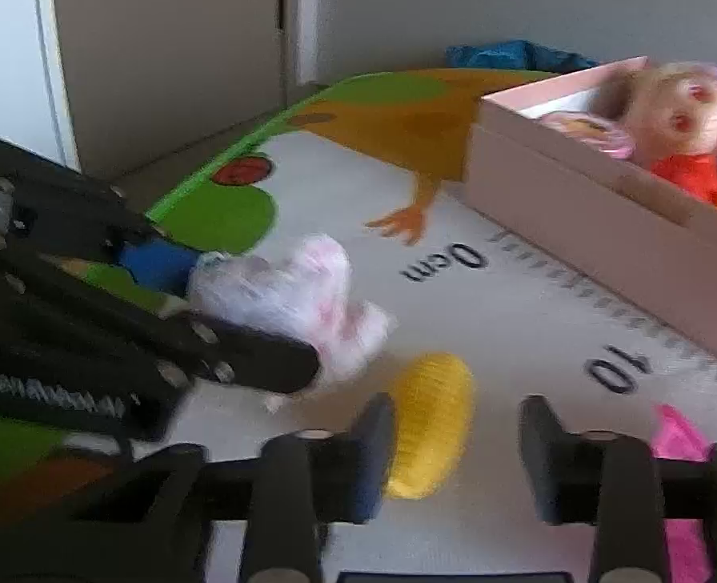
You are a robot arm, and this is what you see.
**Question:** Can you measure the spot at pixel (198,80) to the spot at pixel (642,249) in centimetres?
**Answer:** Roughly 143.8 cm.

**Question:** How far from the camera would you say the spot at pixel (243,48) is in centimetres?
**Answer:** Roughly 150.7 cm.

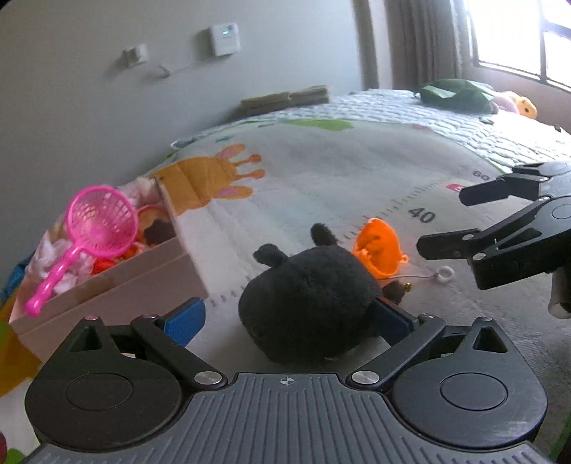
**Question:** Can you measure the spot at pixel (462,281) to the spot at pixel (92,136) in centimetres?
**Answer:** Roughly 114.8 cm.

**Question:** How far from the camera would you say the spot at pixel (462,281) is in centimetres?
**Answer:** Roughly 19.2 cm.

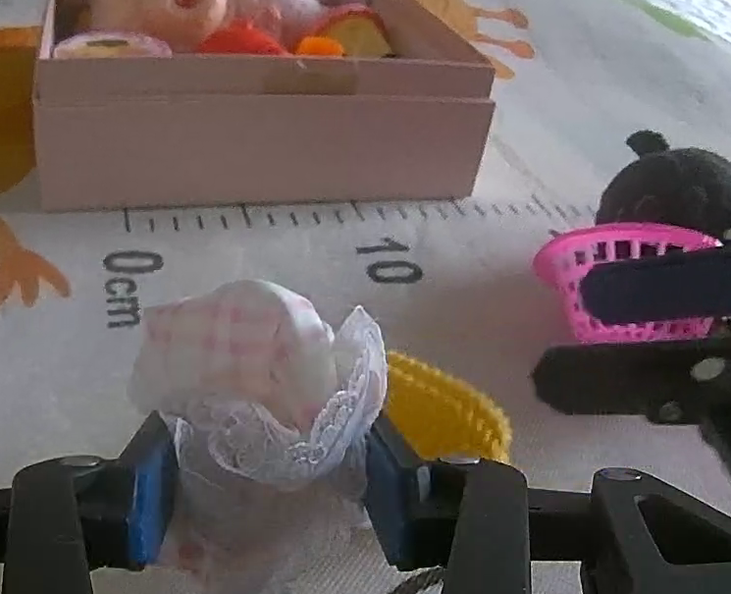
**Question:** Can you measure the spot at pixel (632,290) to the spot at pixel (632,567) in centimetres?
**Answer:** Roughly 13.1 cm.

**Question:** How far from the camera would you say the spot at pixel (586,200) is in centimetres?
**Answer:** Roughly 36.9 cm.

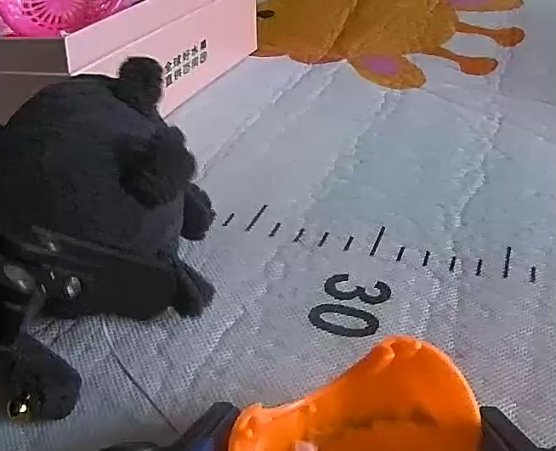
**Question:** Can you measure the spot at pixel (480,448) to the spot at pixel (293,295) in centimetres?
**Answer:** Roughly 10.9 cm.

**Question:** How far from the camera would you say the spot at pixel (29,70) is in centimetres?
**Answer:** Roughly 26.5 cm.

